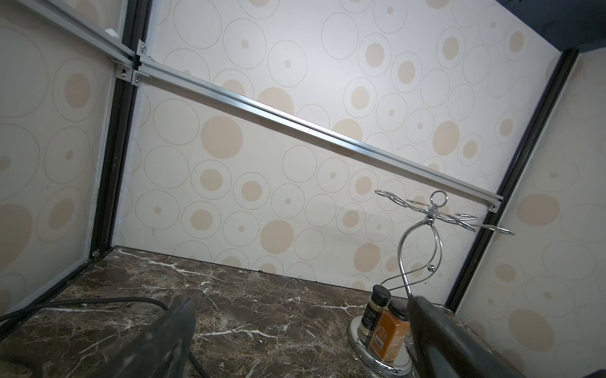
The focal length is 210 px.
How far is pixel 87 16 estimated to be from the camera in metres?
0.35

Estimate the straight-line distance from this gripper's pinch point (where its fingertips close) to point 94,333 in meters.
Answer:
0.43

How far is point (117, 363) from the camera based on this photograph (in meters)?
0.06

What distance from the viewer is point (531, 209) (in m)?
0.72

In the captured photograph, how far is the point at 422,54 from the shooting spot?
24.57 inches

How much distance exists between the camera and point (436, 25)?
0.61m

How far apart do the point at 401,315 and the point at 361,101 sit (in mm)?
516

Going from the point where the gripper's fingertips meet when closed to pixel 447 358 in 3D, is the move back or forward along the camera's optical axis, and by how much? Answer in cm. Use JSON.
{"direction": "back", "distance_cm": 2.4}

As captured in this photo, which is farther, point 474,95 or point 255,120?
point 474,95

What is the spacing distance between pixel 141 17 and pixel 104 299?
53.2cm

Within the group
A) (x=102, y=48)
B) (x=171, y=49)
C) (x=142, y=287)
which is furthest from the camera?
(x=171, y=49)

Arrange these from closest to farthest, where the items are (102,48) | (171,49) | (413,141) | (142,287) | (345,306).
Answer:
(102,48), (142,287), (171,49), (345,306), (413,141)

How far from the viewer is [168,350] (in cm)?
7.8

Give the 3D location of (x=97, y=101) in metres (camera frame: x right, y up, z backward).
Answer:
(-0.410, 0.165, -0.427)

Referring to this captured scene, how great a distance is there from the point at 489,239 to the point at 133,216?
46.84 inches

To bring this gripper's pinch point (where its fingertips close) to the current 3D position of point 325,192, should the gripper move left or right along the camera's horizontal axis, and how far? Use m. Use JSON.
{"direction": "right", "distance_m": 0.080}

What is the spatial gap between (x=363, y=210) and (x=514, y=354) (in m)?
0.63

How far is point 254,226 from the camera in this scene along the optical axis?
639mm

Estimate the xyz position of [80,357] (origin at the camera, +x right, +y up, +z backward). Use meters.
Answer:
(-0.310, -0.223, -0.298)

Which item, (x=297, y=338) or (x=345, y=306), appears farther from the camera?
(x=345, y=306)

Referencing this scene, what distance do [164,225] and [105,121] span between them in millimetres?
267

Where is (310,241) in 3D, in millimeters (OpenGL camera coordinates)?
(33, -164, -694)

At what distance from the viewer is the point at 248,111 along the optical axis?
1.765ft

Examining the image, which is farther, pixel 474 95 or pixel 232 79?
pixel 474 95

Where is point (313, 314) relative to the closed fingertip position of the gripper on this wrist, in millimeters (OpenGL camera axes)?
(32, -248, -442)

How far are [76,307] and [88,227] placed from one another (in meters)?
0.22

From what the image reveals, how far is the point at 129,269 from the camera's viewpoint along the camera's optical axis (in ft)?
1.56
